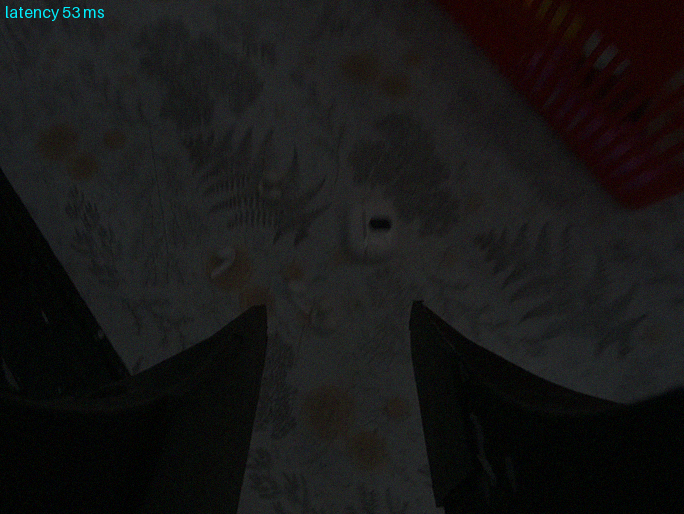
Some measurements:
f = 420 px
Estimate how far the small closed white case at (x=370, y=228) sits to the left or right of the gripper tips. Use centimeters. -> 2.4 right
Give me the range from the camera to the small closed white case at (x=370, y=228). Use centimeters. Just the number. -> 34.8
